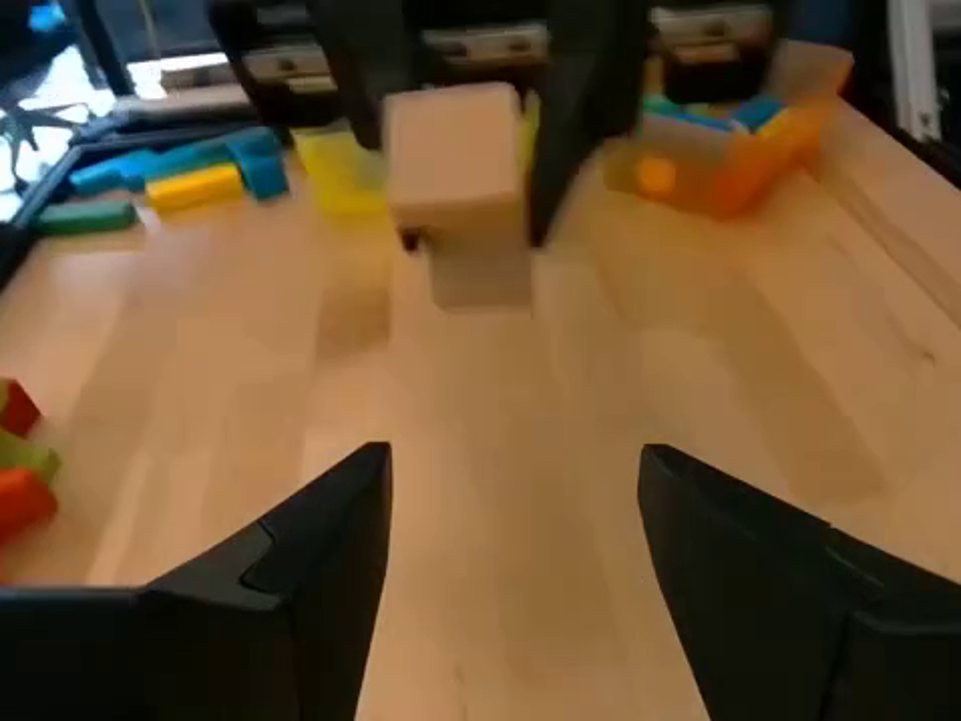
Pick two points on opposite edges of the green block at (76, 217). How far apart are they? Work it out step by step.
Physical size ≈ 8.2 cm
Edge pixels: (36, 222), (136, 212)
Size in pixels = √((136 − 36)² + (222 − 212)²) = 100 px
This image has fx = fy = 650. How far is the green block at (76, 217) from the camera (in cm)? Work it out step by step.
Distance = focal length × physical size ÷ size in pixels = 650 × 8.2 ÷ 100 = 53.3 cm
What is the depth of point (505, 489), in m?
0.316
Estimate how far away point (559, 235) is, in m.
0.467
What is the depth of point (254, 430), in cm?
35.7
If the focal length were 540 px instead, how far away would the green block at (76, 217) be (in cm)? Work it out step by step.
Distance = focal length × physical size ÷ size in pixels = 540 × 8.2 ÷ 100 = 44.3 cm
